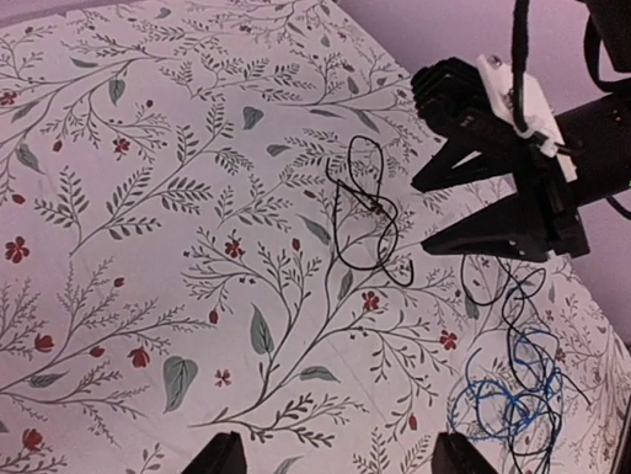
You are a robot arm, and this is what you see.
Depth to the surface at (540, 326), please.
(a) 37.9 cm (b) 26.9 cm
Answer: a
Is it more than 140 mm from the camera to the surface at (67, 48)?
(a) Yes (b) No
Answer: a
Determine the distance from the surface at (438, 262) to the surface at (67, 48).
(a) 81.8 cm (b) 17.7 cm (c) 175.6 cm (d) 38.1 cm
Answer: d
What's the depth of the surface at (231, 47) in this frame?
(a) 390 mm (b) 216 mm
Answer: a
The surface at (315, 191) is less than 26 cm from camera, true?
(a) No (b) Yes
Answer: a
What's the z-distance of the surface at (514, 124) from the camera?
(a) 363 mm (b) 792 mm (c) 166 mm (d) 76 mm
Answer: c
